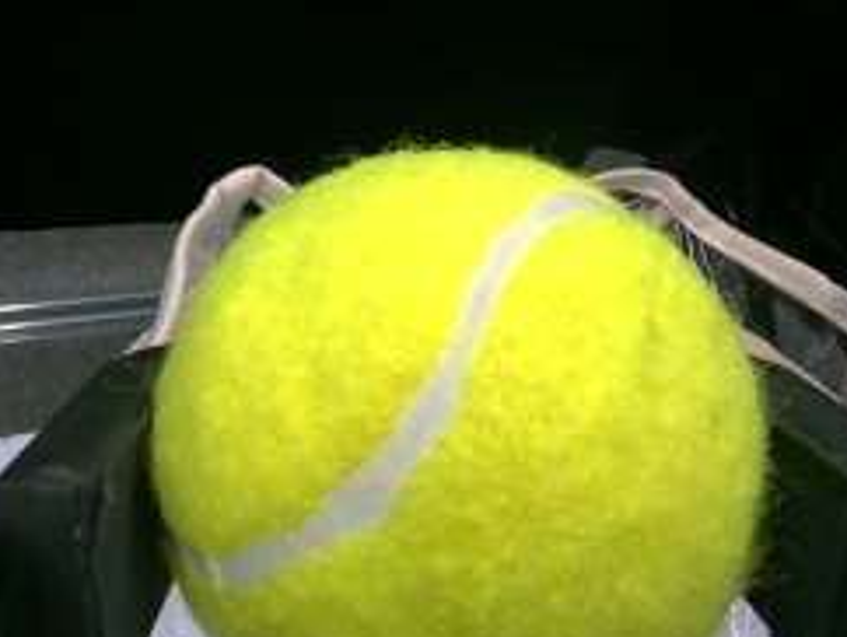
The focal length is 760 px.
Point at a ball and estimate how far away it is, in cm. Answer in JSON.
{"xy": [456, 456], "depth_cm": 6.0}
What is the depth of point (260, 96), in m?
1.26
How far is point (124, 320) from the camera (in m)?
1.28
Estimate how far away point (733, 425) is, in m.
0.07
